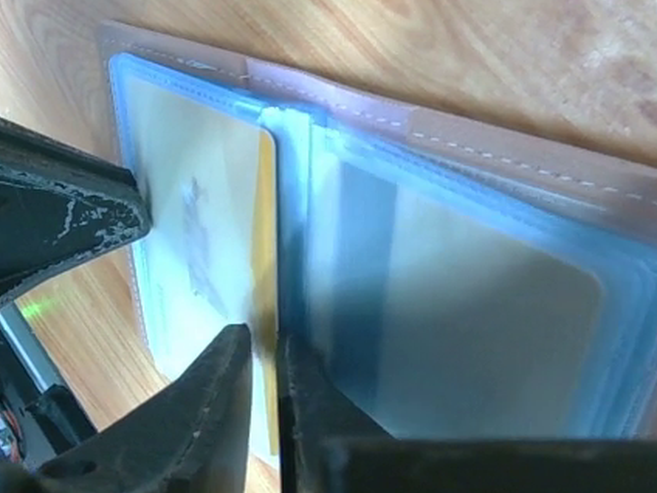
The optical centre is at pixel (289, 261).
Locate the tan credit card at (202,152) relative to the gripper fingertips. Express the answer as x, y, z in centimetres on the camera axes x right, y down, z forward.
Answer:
(-1.3, -4.1, -0.5)
